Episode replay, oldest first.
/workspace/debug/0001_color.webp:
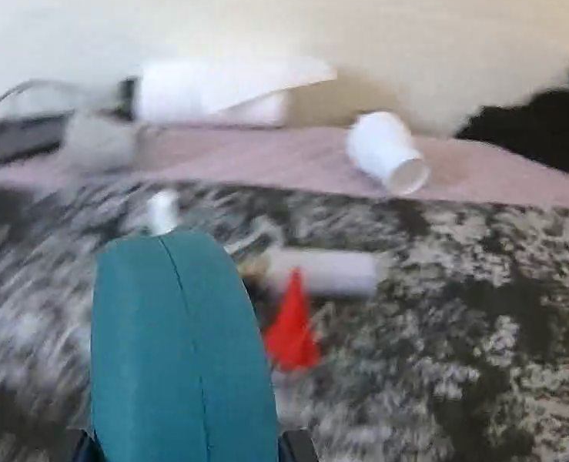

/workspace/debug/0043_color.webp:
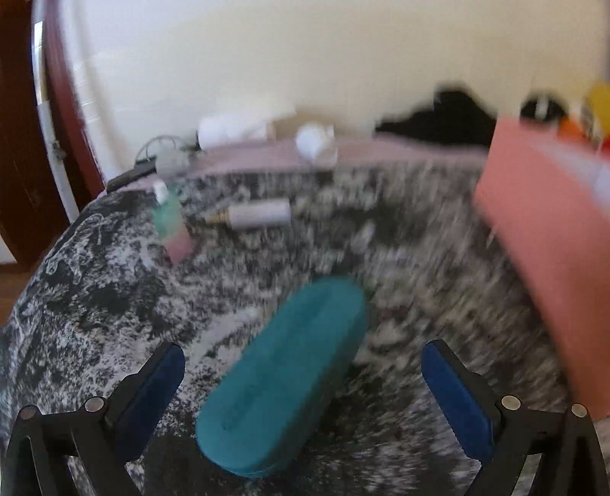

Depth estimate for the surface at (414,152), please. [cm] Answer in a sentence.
The camera sees the surface at (414,152) at a depth of 45.9 cm.
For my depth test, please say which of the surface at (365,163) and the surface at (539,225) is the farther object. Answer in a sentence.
Comparing how far the surface at (365,163) and the surface at (539,225) are from the camera, the farther is the surface at (365,163).
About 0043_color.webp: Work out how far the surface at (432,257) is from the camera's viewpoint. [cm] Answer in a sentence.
The range from the camera to the surface at (432,257) is 26.8 cm.
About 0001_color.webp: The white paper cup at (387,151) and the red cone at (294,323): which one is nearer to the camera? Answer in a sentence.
Looking at the white paper cup at (387,151) and the red cone at (294,323), the camera sits closer to the red cone.
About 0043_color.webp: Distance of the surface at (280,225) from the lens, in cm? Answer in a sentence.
The surface at (280,225) appears at a camera distance of 31.9 cm.
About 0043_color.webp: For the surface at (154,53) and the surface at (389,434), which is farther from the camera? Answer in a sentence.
Seen from the camera, of the surface at (154,53) and the surface at (389,434) the further one is the surface at (154,53).
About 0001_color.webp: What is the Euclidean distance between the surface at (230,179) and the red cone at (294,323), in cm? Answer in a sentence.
The Euclidean distance from the surface at (230,179) to the red cone at (294,323) measures 19.9 cm.
